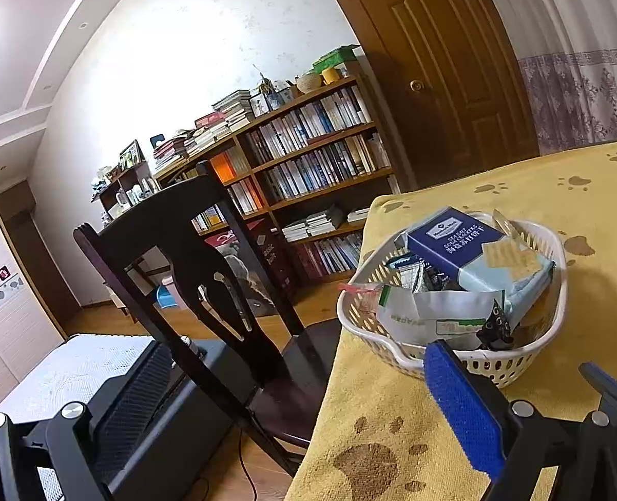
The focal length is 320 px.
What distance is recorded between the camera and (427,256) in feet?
0.719

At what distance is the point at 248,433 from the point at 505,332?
26.29 inches

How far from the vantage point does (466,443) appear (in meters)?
0.072

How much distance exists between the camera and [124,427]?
7.3 centimetres

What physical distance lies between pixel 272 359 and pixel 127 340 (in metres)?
1.097

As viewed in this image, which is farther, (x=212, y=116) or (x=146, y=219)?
(x=212, y=116)

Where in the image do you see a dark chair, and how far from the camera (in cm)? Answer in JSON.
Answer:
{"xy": [196, 268], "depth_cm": 65.9}

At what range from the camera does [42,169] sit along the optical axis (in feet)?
10.706

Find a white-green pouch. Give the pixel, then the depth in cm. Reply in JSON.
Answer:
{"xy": [432, 315], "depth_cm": 17.4}

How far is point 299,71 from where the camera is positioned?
1649 mm

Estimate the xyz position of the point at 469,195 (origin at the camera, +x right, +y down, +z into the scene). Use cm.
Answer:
(26.3, -9.1, 46.4)

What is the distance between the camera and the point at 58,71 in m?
2.172

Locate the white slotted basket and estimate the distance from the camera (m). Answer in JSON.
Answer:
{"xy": [406, 356], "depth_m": 0.162}

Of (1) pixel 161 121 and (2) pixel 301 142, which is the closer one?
(2) pixel 301 142

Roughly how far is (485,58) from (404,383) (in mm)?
1758

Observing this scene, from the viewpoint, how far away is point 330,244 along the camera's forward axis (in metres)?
1.911

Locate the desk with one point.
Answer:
[606, 309]

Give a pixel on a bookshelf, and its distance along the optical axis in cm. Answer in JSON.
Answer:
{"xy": [314, 161], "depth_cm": 173.2}

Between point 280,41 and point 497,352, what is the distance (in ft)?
6.457

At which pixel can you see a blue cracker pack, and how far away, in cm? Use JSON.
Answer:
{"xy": [468, 248], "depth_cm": 19.9}

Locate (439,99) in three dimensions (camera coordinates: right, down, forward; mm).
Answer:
(715, -817, 1465)

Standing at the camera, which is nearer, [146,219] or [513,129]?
[146,219]

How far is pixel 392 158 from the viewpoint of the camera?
1.529m
